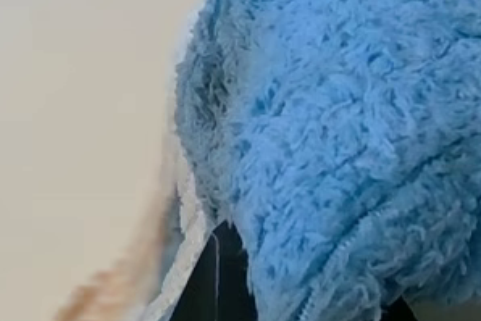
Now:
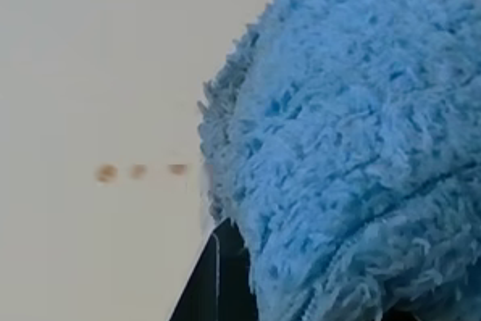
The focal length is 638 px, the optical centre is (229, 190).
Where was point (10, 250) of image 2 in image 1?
out of view
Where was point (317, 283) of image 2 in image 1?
moved
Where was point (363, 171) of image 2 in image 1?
moved
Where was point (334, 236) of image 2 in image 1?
moved
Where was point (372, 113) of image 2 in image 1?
moved
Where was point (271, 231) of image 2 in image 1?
moved
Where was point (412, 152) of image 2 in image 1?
moved
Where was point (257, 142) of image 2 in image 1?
moved
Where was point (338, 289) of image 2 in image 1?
moved
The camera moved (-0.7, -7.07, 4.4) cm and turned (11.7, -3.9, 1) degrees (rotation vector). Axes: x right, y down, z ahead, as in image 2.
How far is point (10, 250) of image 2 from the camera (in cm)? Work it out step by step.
In image 1: out of view, so can't triangulate
Depth: about 23.9 cm
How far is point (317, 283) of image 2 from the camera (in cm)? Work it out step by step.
In image 1: it moved, so can't triangulate
Depth: about 7.9 cm
